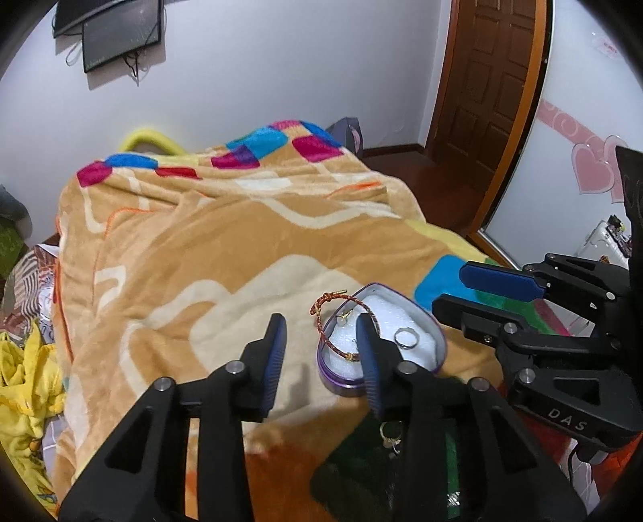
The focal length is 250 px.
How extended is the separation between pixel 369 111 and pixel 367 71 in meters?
0.305

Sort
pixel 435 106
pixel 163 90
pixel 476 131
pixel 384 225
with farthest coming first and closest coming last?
pixel 435 106, pixel 476 131, pixel 163 90, pixel 384 225

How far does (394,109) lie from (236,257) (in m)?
1.848

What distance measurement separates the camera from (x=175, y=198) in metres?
0.396

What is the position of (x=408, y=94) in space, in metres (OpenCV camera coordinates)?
(0.662, -1.270, 1.508)

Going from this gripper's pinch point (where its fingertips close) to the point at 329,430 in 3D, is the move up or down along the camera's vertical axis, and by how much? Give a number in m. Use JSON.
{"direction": "down", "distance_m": 0.093}

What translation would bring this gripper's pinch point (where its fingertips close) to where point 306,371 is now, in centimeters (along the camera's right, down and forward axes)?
(-1.3, 5.8, 6.0)

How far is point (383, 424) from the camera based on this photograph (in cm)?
15.4

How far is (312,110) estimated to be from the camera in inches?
50.92

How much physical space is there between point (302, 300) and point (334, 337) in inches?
2.32

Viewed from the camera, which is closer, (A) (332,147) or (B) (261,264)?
(B) (261,264)

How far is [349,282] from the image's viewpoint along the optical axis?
0.840 ft

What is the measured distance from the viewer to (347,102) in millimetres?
1361

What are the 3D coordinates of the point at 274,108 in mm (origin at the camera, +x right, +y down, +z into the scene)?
(-262, -837, 1170)

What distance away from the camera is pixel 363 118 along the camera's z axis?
59.23 inches

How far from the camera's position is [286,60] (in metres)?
0.989

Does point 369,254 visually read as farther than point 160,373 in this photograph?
Yes

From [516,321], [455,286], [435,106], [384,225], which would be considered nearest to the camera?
[516,321]

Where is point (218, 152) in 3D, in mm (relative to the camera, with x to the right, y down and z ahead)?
(-290, -299, 606)

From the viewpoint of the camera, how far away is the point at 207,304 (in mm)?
222

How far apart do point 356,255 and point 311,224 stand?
0.066 meters

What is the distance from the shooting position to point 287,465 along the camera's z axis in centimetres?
12.9

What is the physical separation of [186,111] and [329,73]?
0.829 meters

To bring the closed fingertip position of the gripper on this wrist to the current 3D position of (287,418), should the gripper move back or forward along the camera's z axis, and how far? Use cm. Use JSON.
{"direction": "forward", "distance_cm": 2.4}

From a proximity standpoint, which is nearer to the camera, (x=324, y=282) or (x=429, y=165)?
(x=324, y=282)

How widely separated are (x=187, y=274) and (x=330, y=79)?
1.457m

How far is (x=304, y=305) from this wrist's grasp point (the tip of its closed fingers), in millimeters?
109
